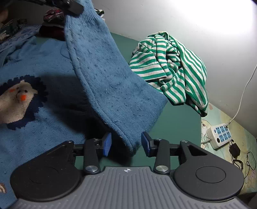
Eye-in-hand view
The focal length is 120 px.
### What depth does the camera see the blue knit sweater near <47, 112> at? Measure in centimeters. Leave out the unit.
18.9

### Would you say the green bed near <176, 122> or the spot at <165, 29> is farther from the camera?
spot at <165, 29>

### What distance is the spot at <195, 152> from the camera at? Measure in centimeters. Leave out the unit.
7.1

